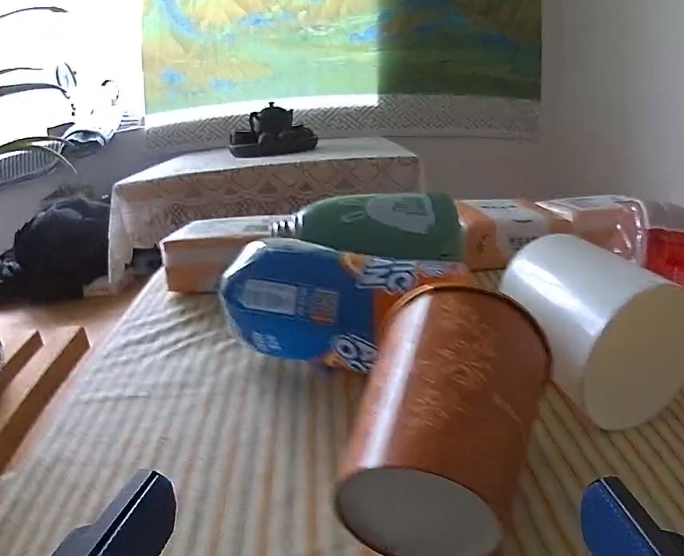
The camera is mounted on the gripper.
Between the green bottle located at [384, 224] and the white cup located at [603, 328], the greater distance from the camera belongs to the green bottle.
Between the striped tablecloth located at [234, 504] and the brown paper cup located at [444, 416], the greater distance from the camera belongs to the striped tablecloth.
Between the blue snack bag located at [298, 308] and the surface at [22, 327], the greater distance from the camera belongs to the surface at [22, 327].
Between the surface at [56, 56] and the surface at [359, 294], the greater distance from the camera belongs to the surface at [56, 56].
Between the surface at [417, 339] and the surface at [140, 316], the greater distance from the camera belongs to the surface at [140, 316].
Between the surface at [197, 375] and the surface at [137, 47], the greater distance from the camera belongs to the surface at [137, 47].
